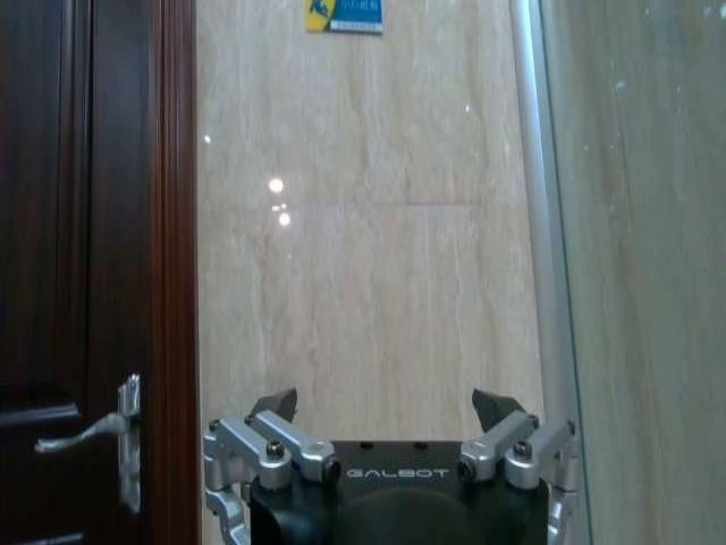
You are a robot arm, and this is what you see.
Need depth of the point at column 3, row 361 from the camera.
56.0 cm
